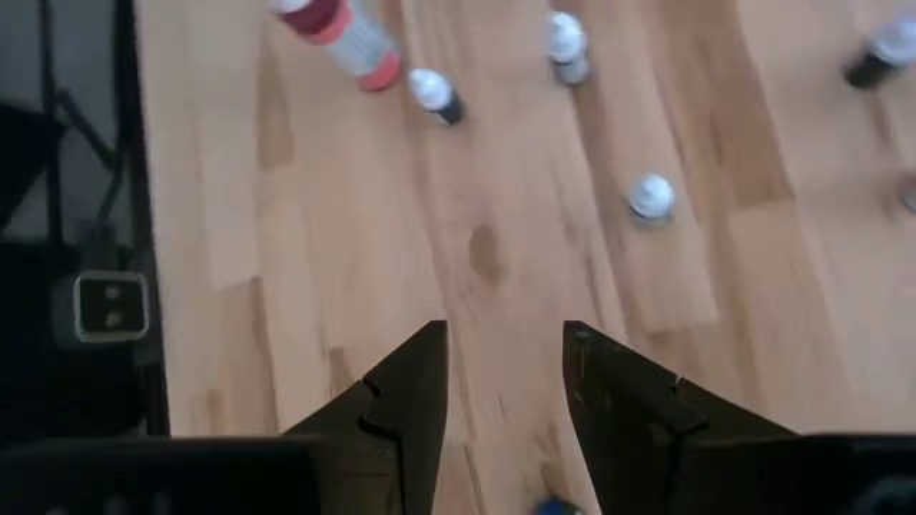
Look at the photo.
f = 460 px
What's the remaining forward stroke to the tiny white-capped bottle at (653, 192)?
About 9.5 centimeters.
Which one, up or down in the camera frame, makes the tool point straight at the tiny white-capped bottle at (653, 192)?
Up.
